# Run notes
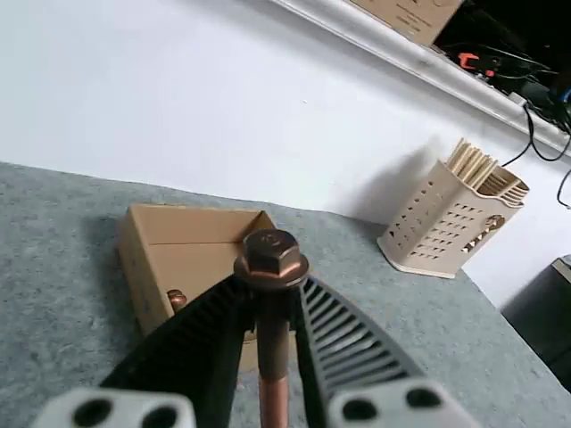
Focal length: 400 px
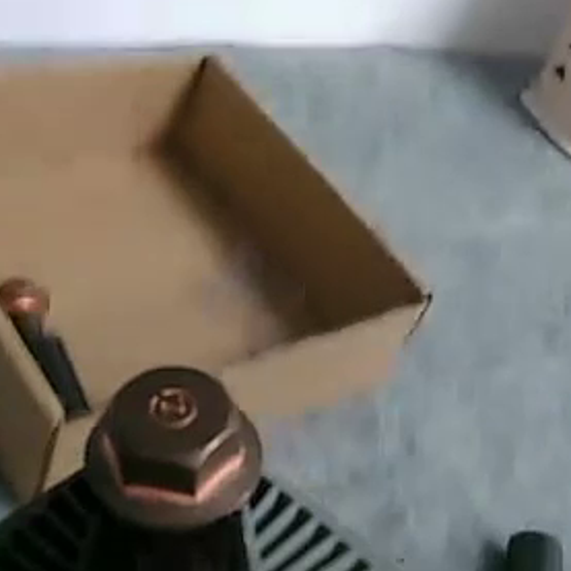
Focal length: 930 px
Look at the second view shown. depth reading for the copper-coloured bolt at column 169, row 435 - 4.3 in
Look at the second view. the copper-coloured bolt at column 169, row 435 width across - 0.8 in
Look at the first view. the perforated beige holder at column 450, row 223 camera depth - 22.3 in
